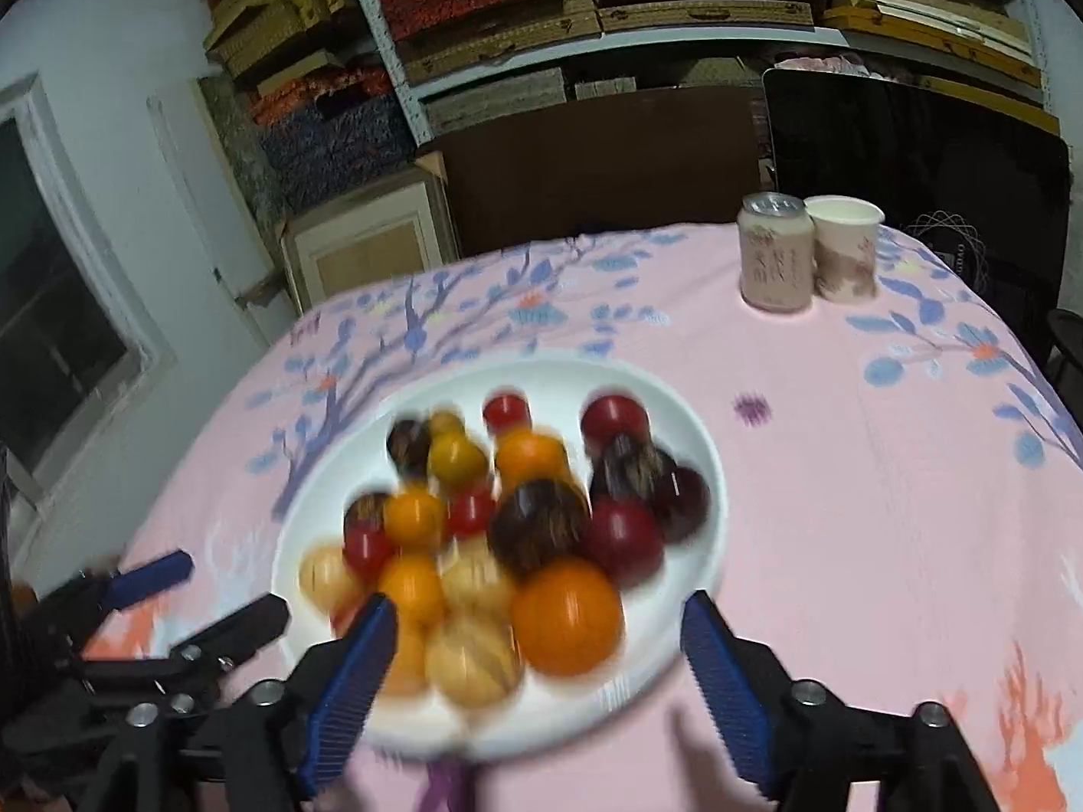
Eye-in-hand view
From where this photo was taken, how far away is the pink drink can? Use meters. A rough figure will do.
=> 0.30 m
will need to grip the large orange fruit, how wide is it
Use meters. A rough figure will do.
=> 0.05 m
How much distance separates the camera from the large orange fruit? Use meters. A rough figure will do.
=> 0.17 m
